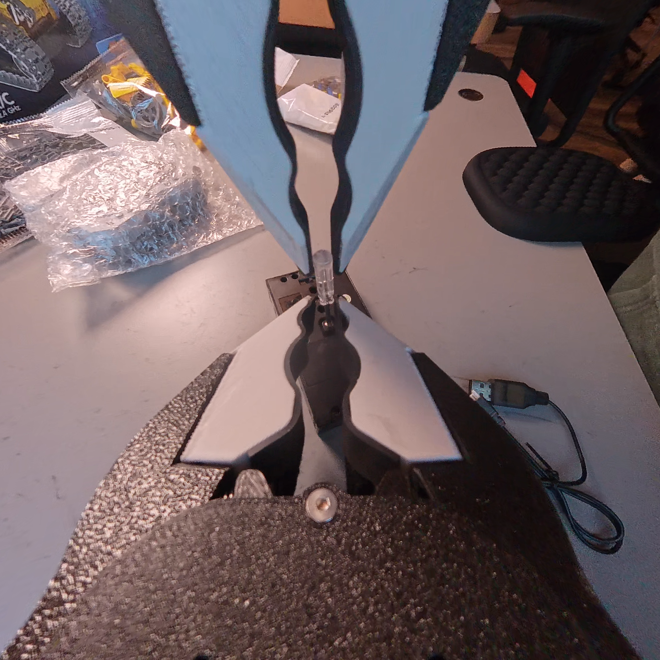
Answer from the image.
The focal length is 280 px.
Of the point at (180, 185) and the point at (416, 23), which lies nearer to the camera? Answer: The point at (416, 23)
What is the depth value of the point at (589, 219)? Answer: 24.9 centimetres
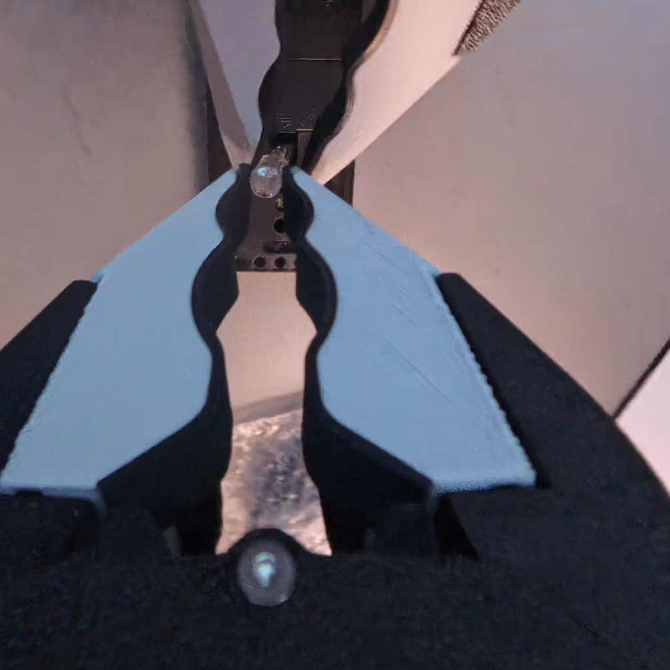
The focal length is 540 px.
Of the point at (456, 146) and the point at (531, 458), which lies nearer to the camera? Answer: The point at (531, 458)
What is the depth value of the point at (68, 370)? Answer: 7.6 centimetres
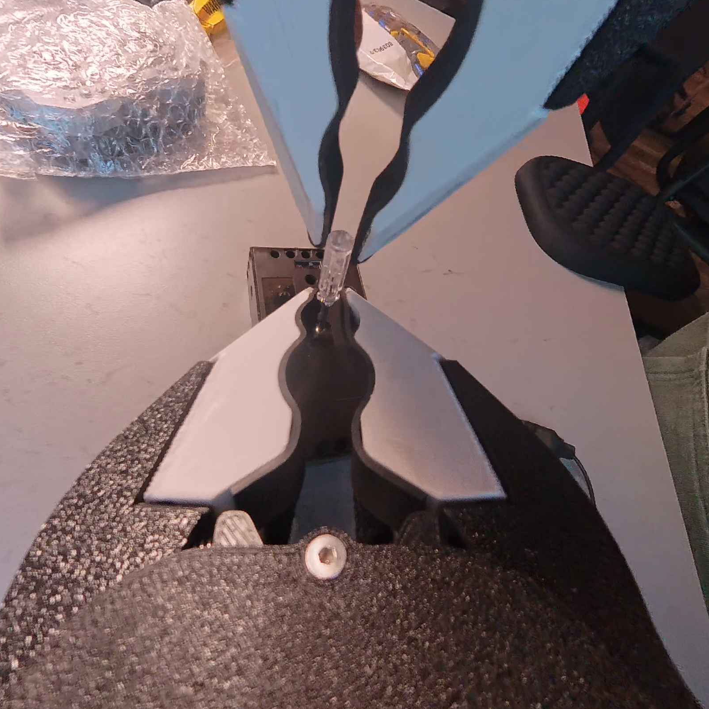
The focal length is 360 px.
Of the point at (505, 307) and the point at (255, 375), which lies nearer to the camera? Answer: The point at (255, 375)
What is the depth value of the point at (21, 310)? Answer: 14.7 centimetres
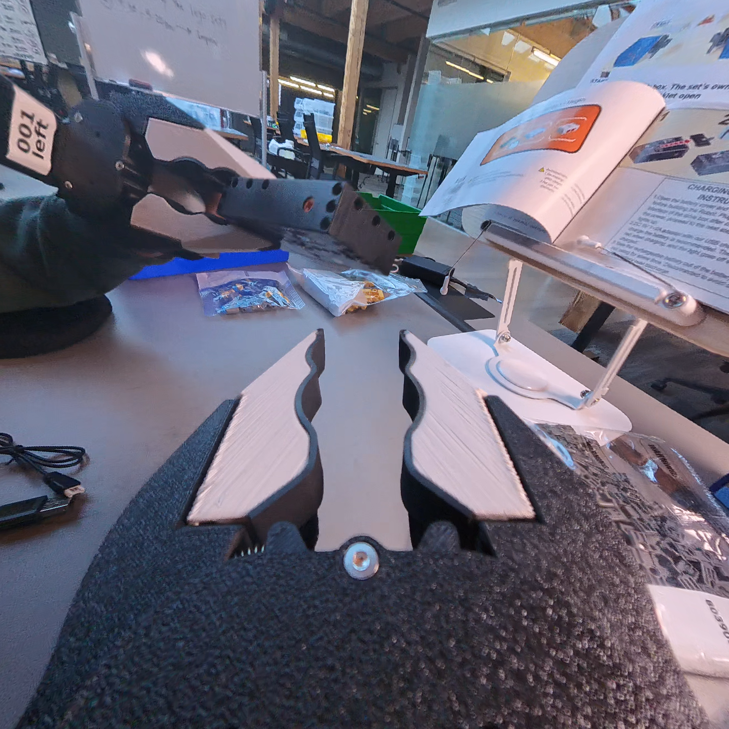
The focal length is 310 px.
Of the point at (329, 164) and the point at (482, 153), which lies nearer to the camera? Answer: The point at (482, 153)
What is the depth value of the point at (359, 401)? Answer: 31.6 centimetres
